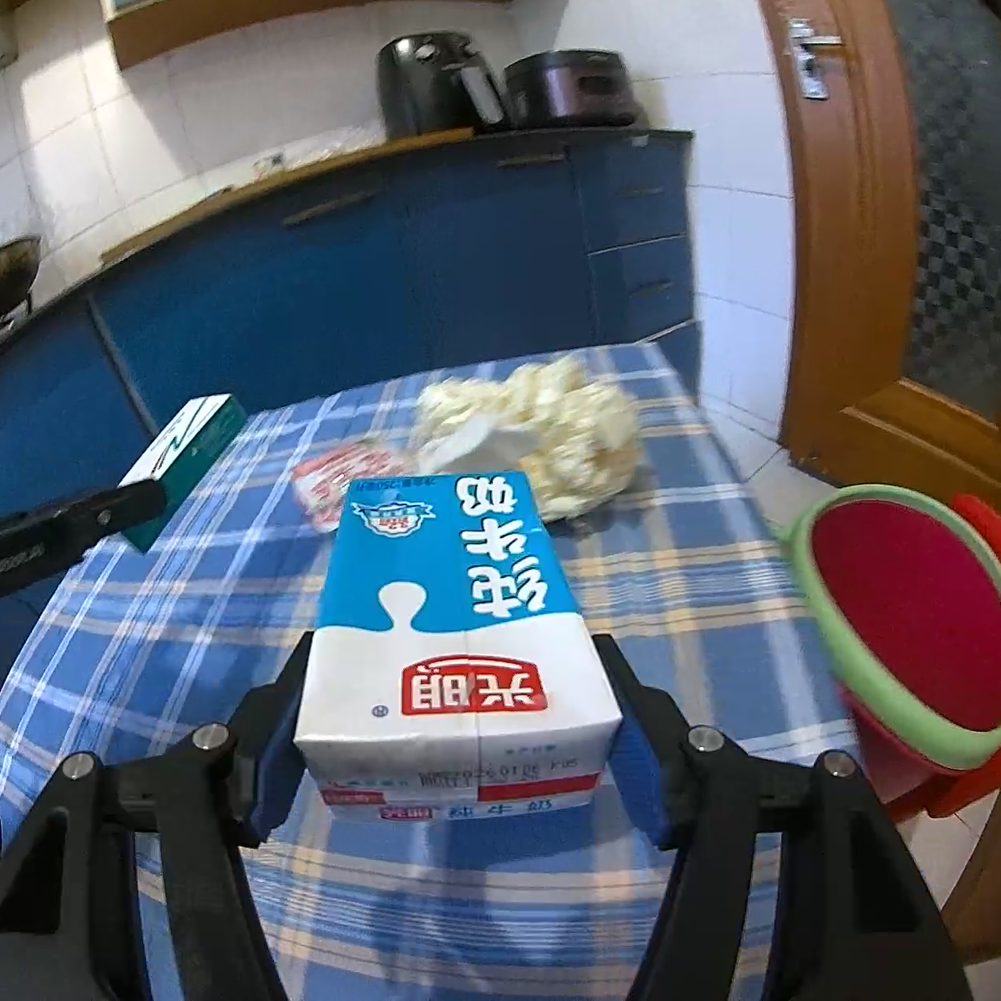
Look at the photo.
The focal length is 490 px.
the milk carton at pixel (456,693)_width	2 inches
